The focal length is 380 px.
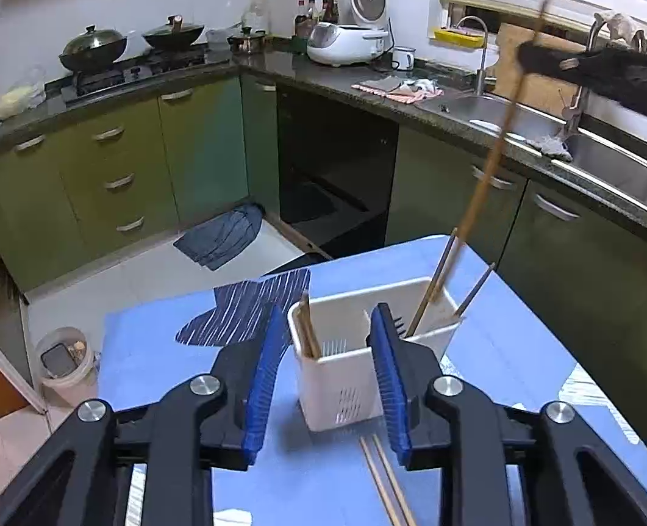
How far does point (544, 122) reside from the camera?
0.965 meters

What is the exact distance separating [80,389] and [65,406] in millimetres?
174

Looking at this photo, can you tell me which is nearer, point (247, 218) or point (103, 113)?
point (103, 113)

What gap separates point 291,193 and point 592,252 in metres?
1.206

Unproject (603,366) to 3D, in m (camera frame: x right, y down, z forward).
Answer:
(0.735, 0.297, 0.766)

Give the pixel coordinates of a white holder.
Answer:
[359,349]

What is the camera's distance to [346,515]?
31.0cm

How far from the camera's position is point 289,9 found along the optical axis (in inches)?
65.41

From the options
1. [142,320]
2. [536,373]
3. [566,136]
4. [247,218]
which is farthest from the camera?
[247,218]

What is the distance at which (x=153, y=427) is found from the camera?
6.6 cm

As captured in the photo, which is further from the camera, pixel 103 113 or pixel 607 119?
pixel 103 113

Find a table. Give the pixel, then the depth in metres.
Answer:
(530, 361), 0.443 metres

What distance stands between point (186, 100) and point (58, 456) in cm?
158.4

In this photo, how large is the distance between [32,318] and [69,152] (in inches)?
30.04

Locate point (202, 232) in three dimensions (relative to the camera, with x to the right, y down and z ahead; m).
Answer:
(-0.597, -0.145, 1.788)

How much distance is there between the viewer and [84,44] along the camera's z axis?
3.543ft

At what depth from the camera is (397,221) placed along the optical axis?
1.167m

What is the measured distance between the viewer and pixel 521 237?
2.742 feet

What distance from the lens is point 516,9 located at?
1.020m
